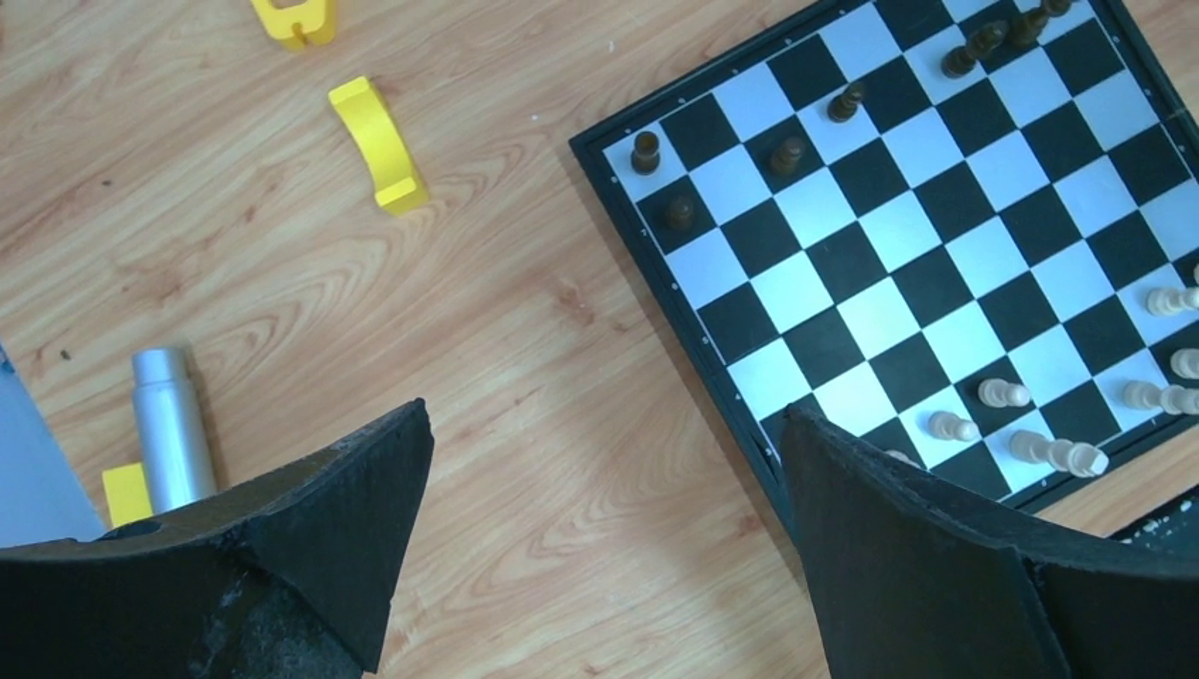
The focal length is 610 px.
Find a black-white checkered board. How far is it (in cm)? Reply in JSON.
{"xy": [972, 232], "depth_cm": 34.6}
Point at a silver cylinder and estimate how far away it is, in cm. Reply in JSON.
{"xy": [177, 460], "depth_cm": 34.7}
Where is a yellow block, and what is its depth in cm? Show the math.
Location: (355, 99)
Edge pixels: (348, 82), (408, 210)
Size in pixels = √((408 − 348)² + (210 − 82)²) = 141 px
True size ≈ 8.0 cm
Distance = focal length × true size ÷ size in pixels = 610 × 8.0 ÷ 141 = 34.6 cm
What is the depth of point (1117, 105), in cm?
34.6
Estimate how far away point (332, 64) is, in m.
0.38
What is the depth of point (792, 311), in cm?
34.8
